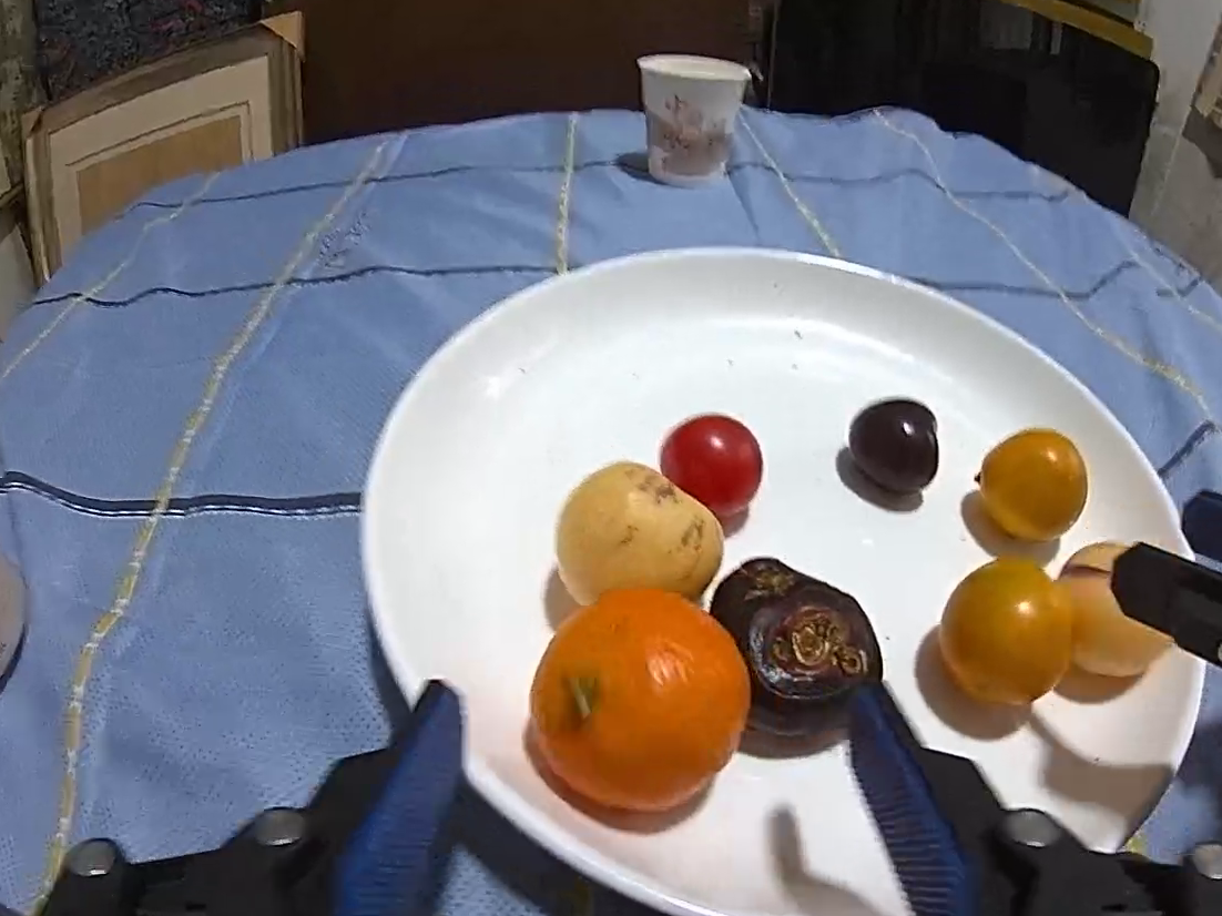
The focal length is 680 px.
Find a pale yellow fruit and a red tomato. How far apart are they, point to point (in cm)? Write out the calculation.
Pale yellow fruit: at (637, 537), depth ≈ 15.5 cm
Red tomato: at (711, 459), depth ≈ 19.1 cm
Gap across the image ≈ 2.9 cm
Depth gap = 19.1 − 15.5 = 3.6 cm
Total distance = √(gap across the image² + depth gap²) = √(2.9² + 3.6²) = 4.6 cm
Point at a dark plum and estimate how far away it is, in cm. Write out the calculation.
Position in the image: (894, 446)
Opposite edges: (894, 398), (894, 497)
Apparent span = 497 − 398 = 99 px
True span ≈ 3.2 cm
Depth = focal length × true span ÷ apparent span = 680 × 3.2 ÷ 99 = 22.0 cm
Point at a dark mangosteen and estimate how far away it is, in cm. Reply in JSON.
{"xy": [797, 645], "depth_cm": 15.4}
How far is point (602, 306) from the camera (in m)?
0.251
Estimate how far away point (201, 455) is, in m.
0.225
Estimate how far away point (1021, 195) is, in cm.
48.6
